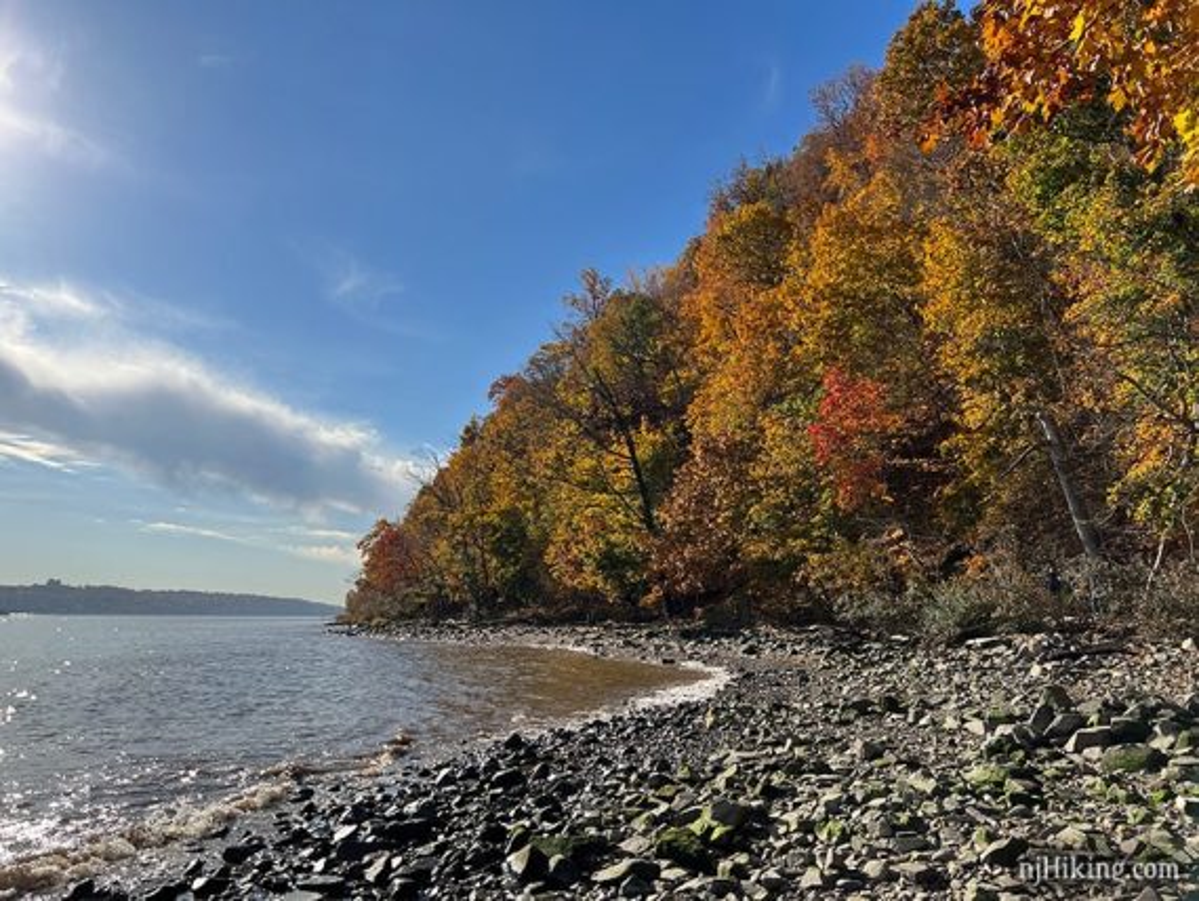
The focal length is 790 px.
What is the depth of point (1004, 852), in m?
6.047
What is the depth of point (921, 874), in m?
5.957
